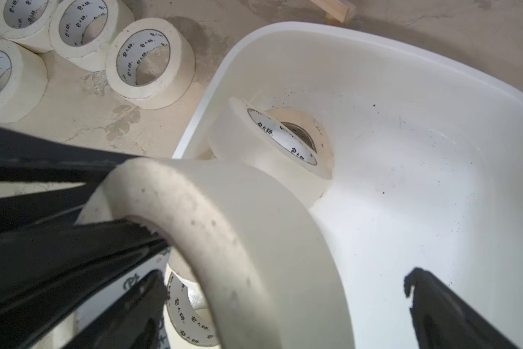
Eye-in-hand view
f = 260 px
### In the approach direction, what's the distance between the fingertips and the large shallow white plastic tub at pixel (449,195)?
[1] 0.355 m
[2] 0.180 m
2

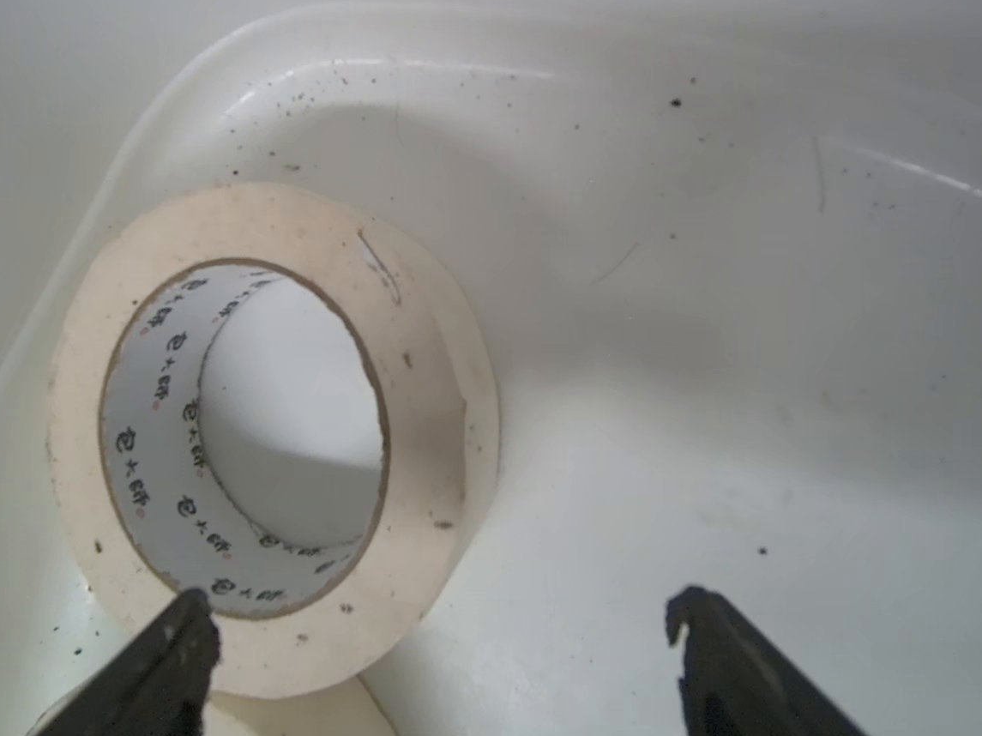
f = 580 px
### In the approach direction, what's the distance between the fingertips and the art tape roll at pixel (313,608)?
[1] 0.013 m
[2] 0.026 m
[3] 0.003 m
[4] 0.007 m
2

